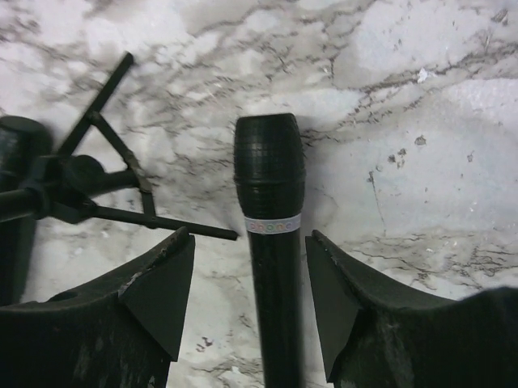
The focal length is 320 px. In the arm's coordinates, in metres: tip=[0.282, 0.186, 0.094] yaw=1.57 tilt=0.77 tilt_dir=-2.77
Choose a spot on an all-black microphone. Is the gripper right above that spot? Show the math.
All-black microphone: at (269, 157)
Going straight down, the gripper lands at: (275, 218)
Offset right in the image: about -0.002 m
Offset up in the image: about 0.036 m
Image right, in the arm's axes = (cos(yaw), sin(yaw)) = (cos(1.57), sin(1.57)) = (0.001, 1.000)
Image up, in the arm's axes = (-sin(yaw), cos(yaw)) = (-1.000, 0.001)
Move = offset right * image right + offset up * image up = -0.002 * (0.001, 1.000) + 0.036 * (-1.000, 0.001) = (-0.036, -0.002) m
Goal = tip + move = (0.282, 0.186) + (-0.036, -0.002) = (0.246, 0.184) m
Distance to move = sqrt((-0.036)^2 + (-0.002)^2) = 0.036 m
Lined up (within 0.02 m)? 0.036 >= 0.02, so no
